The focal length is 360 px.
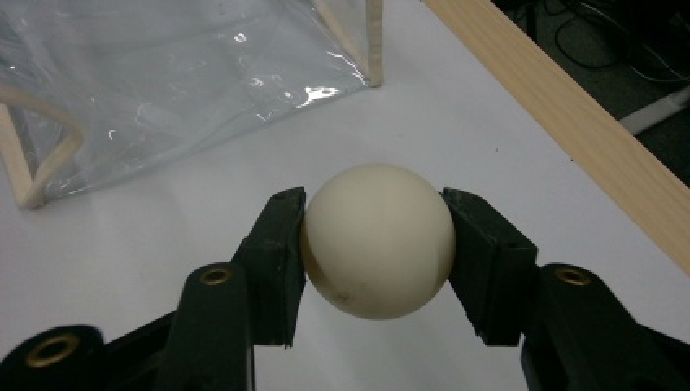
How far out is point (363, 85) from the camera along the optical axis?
27.6cm

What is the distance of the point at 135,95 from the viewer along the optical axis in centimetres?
24.9

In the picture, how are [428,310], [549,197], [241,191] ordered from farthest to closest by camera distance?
[549,197], [241,191], [428,310]

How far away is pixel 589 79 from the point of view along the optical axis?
1.200 metres

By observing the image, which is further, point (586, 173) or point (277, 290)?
point (586, 173)

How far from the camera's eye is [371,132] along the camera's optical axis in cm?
25.7

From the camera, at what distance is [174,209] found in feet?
0.703

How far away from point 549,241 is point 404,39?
0.199 metres

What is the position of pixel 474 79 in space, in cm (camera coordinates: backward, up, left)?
(-29.2, 9.6, -10.8)

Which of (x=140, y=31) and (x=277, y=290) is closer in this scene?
(x=277, y=290)

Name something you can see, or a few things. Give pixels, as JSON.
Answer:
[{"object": "cream ball", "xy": [376, 240]}]

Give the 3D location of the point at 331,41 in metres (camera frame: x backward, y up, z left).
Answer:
(-0.294, 0.128, 0.011)

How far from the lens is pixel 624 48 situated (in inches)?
50.53

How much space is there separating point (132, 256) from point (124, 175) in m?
0.055

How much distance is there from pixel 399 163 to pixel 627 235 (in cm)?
16.2

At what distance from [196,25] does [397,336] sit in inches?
10.96

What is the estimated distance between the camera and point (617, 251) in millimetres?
233

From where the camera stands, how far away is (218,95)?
0.256 meters
